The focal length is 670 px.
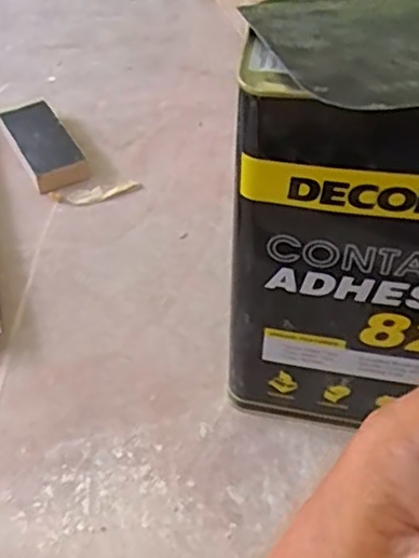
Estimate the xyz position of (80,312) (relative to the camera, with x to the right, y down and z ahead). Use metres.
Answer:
(-0.101, 0.026, 0.514)

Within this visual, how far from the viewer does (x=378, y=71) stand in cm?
28.2

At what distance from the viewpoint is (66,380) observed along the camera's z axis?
471 mm

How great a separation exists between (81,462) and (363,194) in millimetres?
247

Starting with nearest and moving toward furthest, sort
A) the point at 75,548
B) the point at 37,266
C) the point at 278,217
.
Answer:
the point at 278,217, the point at 75,548, the point at 37,266

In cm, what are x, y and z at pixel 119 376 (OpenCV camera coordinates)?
(-6.4, 6.9, 47.5)

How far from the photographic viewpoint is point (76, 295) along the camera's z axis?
0.527 metres

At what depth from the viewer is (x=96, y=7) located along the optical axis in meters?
0.940

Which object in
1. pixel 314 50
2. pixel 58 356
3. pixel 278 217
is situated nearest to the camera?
pixel 314 50

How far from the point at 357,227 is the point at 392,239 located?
1.7 cm

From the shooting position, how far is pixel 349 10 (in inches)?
12.62

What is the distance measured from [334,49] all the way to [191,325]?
10.32 inches

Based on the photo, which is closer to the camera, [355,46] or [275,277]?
[355,46]

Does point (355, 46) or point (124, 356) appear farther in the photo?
point (124, 356)

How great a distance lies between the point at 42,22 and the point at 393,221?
74.2 cm

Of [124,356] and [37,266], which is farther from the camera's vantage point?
[37,266]

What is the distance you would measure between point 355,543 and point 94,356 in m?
0.328

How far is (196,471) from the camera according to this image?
425mm

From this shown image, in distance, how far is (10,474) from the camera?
16.57 inches

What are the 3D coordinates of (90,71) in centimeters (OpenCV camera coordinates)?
(-14.7, -25.6, 80.5)

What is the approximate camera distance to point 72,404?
0.457m

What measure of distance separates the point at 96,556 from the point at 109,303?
193 millimetres

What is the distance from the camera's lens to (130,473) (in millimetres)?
423
